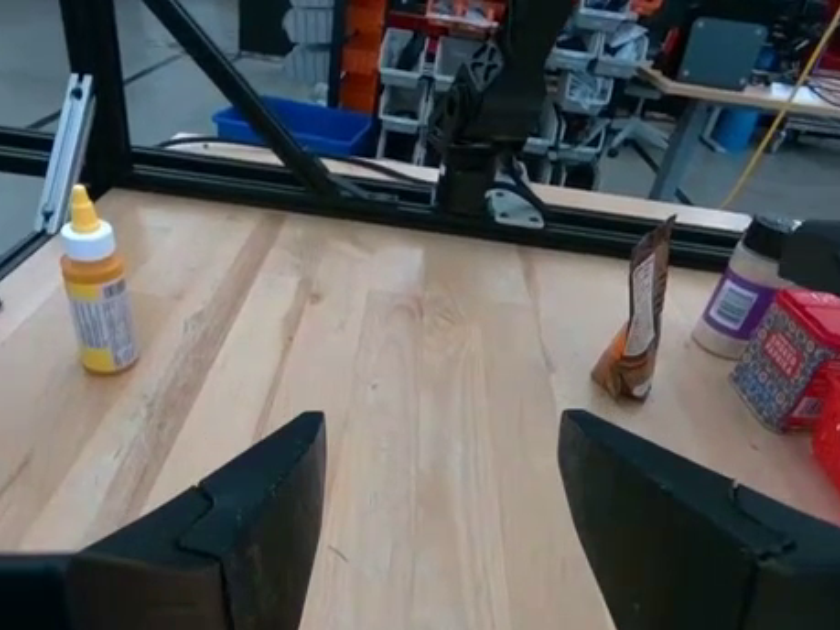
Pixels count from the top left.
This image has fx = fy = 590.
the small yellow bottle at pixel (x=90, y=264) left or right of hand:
left
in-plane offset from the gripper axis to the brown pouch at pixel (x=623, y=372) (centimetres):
right 15, then down 11
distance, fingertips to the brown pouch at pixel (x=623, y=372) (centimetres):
33
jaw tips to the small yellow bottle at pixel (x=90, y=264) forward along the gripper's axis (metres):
0.23
